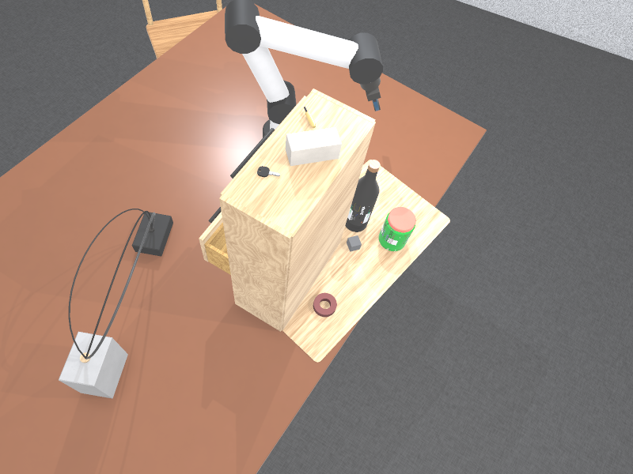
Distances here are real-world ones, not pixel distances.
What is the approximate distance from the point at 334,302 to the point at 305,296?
0.088 m

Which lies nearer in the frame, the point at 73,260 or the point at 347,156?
the point at 347,156

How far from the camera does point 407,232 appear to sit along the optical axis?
4.568 ft

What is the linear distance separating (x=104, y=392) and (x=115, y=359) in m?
0.079

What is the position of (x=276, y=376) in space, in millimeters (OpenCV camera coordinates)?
(-106, 372, 1277)

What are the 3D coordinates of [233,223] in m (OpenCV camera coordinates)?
(-0.163, -0.027, 0.935)

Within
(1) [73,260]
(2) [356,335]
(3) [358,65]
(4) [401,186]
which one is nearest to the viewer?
(3) [358,65]

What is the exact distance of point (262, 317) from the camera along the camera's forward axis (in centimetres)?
132.6

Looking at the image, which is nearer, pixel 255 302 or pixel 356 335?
pixel 255 302

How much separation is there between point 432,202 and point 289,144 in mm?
824

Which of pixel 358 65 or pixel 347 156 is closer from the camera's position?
pixel 347 156

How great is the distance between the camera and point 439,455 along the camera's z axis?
2098 mm

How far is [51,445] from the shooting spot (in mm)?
1150

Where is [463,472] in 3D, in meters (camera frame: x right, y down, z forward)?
(0.634, 1.020, 2.074)

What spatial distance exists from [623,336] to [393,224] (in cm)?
180.5

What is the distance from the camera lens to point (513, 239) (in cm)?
267.3

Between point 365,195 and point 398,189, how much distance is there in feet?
0.987

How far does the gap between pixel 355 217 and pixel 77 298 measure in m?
0.818

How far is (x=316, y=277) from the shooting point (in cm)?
139.7

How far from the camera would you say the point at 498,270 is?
2.569 m

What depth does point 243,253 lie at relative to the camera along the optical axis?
1032 mm

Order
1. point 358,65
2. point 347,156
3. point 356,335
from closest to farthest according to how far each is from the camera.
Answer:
1. point 347,156
2. point 358,65
3. point 356,335

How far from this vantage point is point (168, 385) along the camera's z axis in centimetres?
124.1
